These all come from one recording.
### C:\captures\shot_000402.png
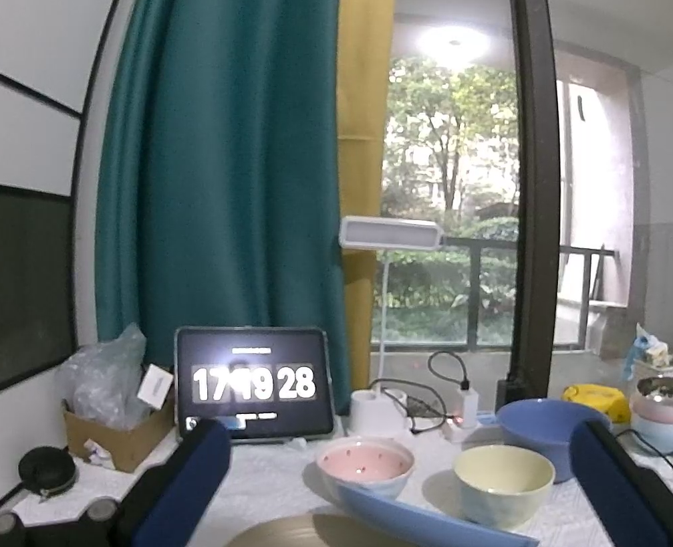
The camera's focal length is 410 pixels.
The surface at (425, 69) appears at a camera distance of 0.77 m.
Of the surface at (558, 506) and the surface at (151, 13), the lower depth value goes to the surface at (558, 506).
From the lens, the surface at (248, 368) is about 0.61 m away.
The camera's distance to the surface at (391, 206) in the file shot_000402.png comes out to 0.79 m.
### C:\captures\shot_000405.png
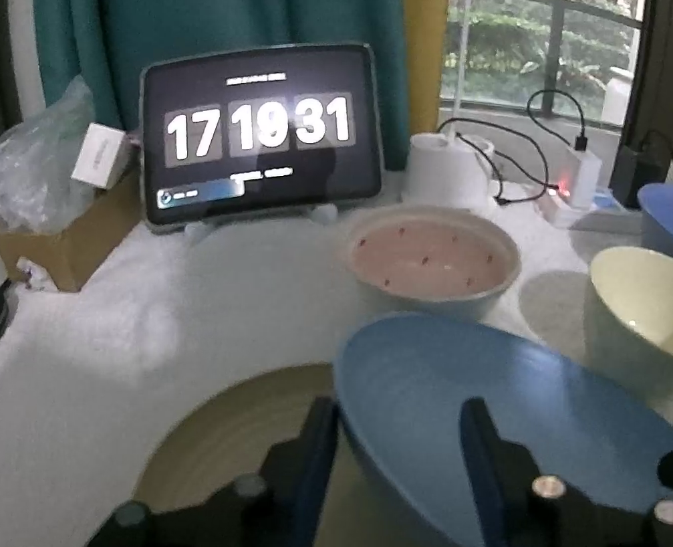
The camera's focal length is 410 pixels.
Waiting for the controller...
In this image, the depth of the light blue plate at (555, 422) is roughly 0.18 m.
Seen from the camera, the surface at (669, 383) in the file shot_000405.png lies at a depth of 0.17 m.
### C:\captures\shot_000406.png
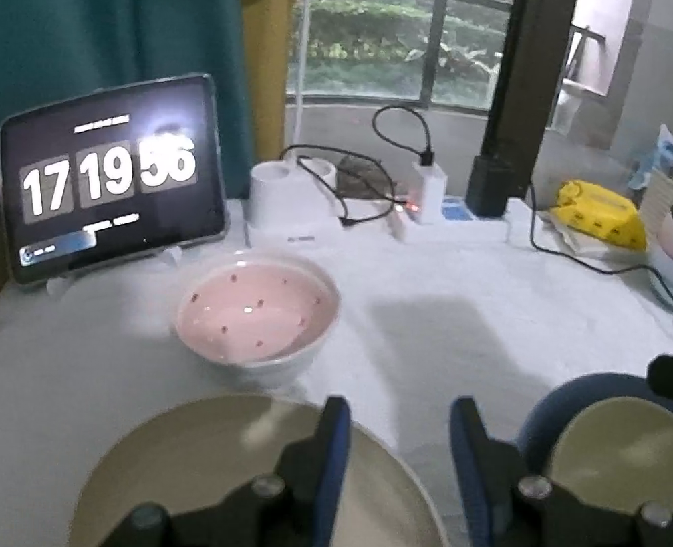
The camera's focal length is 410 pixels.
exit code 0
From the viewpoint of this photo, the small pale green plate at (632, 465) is 0.16 m away.
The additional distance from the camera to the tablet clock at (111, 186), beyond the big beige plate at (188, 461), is 0.15 m.
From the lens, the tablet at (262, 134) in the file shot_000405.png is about 0.39 m away.
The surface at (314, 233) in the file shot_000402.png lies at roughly 0.63 m from the camera.
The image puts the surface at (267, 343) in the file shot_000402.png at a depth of 0.64 m.
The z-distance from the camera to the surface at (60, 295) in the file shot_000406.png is 0.34 m.
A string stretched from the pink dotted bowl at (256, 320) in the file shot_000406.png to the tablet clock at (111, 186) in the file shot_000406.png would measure 0.21 m.
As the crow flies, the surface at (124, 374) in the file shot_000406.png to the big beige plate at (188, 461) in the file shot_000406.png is 0.11 m.
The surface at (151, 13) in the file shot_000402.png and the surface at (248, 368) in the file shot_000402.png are 0.64 m apart.
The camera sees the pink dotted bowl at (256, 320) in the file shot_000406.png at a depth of 0.33 m.
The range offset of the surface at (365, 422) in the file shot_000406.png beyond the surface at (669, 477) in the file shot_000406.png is 0.12 m.
